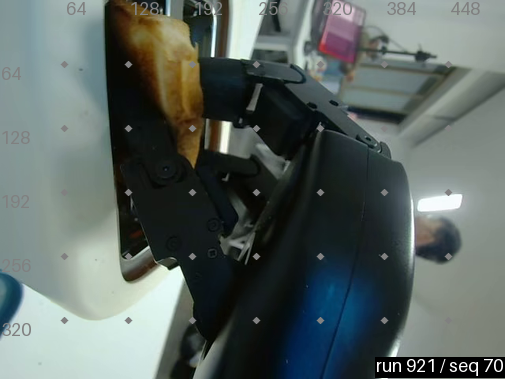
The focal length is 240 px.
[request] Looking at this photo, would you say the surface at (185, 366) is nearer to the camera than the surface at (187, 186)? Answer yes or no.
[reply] no
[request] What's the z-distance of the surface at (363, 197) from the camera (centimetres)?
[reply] 6.5 cm
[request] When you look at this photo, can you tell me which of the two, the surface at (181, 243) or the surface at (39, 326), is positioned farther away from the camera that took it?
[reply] the surface at (39, 326)
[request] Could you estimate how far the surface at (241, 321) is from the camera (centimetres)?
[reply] 5.7 cm
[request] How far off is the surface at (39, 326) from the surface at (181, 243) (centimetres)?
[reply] 31.6 cm
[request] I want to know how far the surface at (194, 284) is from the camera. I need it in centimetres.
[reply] 6.9 cm
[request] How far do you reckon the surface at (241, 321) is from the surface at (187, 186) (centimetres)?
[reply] 4.2 cm
